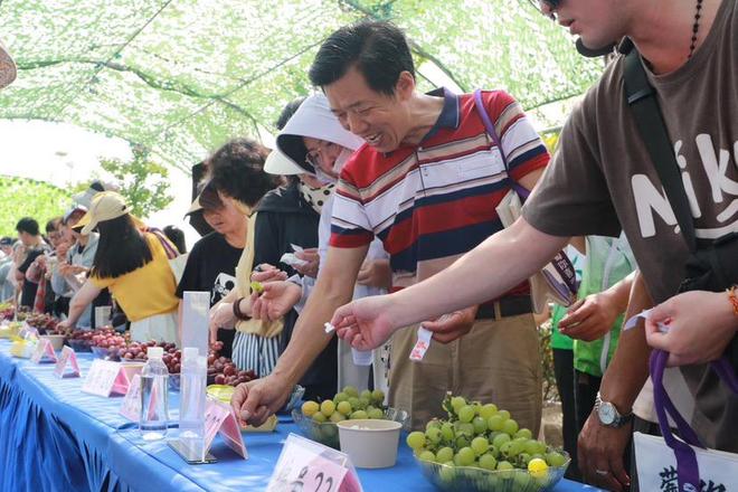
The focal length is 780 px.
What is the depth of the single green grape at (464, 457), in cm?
106.3
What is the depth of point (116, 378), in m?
2.172
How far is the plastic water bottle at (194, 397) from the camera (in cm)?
140.9
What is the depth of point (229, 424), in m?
1.403
